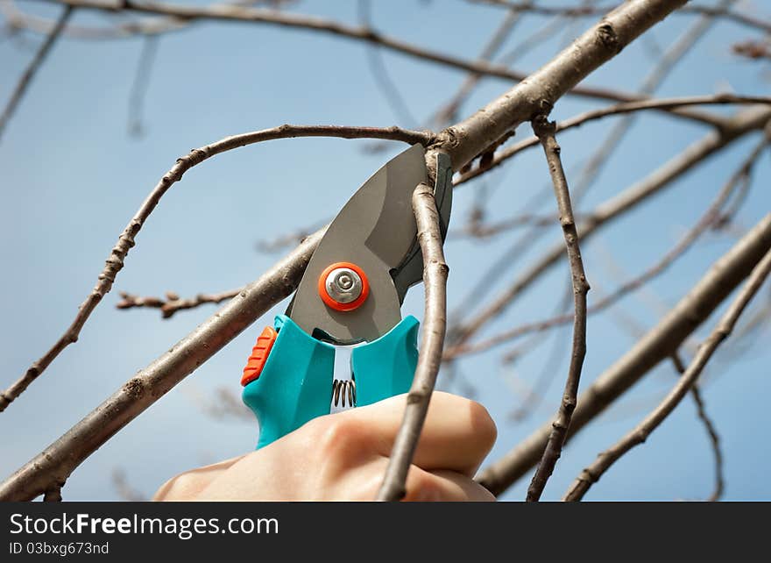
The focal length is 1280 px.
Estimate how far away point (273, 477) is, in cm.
36.2
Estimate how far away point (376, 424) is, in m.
0.368
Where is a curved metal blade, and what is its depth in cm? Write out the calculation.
Location: (367, 248)
Opposite edges: (327, 339), (414, 145)
Apparent size = √((414 − 327)² + (339 − 145)²) = 213 px
Actual size ≈ 7.1 cm
Depth = focal length × actual size / apparent size = 1280 × 7.1 / 213 = 42.7 cm
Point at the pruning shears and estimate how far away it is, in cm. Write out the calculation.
Location: (349, 305)
Opposite edges: (259, 447), (438, 153)
Apparent size = √((438 − 259)² + (447 − 153)²) = 344 px
Actual size ≈ 11.2 cm
Depth = focal length × actual size / apparent size = 1280 × 11.2 / 344 = 41.7 cm
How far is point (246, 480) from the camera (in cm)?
36.5
